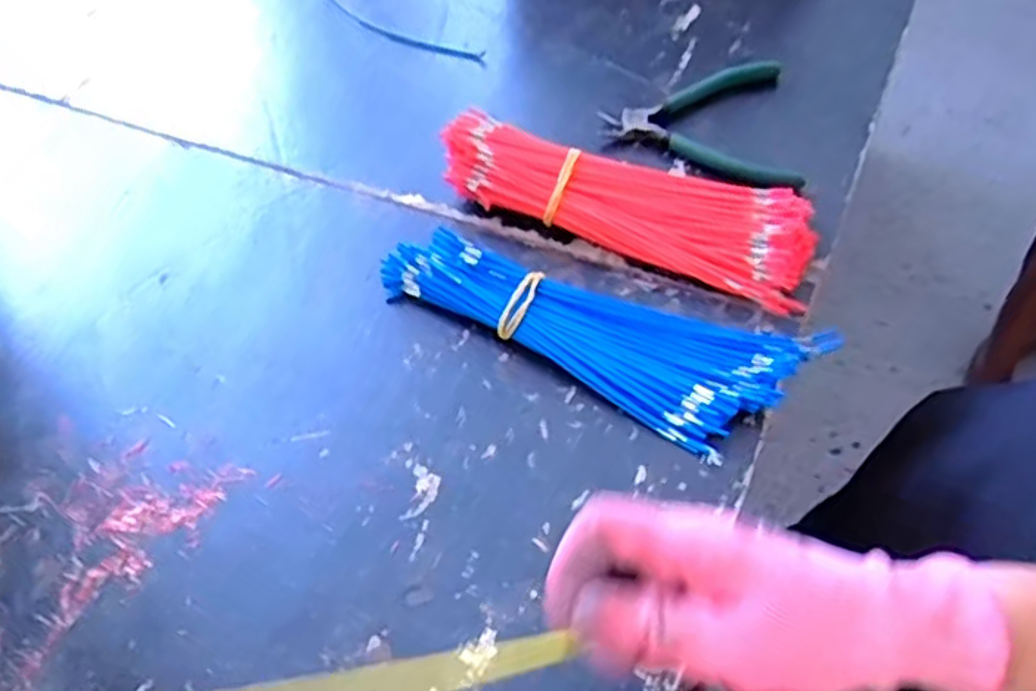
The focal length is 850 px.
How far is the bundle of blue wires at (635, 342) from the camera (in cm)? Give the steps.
Edge pixels: (383, 287), (782, 395)
True span parallel to the image plane ≈ 24.9 cm
Span in the image = sqrt((782 - 383)^2 + (395 - 287)^2) = 413 px
Depth = focal length * true span / span in the image = 850 * 24.9 / 413 = 51.2 cm
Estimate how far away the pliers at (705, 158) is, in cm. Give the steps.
Edge pixels: (605, 119), (804, 185)
True span parallel to the image plane ≈ 15.4 cm
Span in the image = sqrt((804 - 605)^2 + (185 - 119)^2) = 210 px
Depth = focal length * true span / span in the image = 850 * 15.4 / 210 = 62.3 cm
